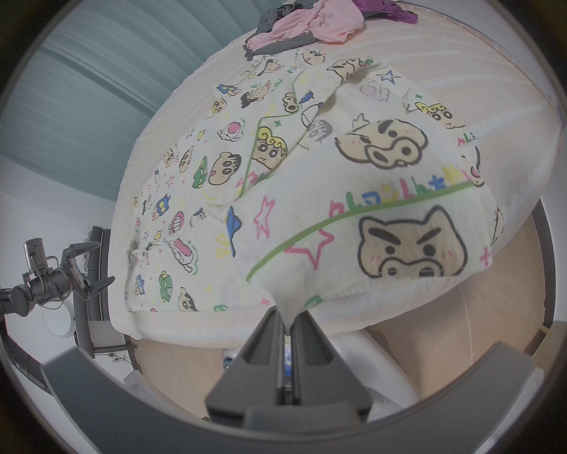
### How far from the camera would you say the spot at pixel (x=295, y=113) is?
5.6 inches

### How far away from the viewer does the spot at pixel (x=386, y=127) sit?
2.3 inches

### Camera-wise, the spot at pixel (x=352, y=105) or the spot at pixel (x=203, y=198), which is closer?
the spot at pixel (x=352, y=105)

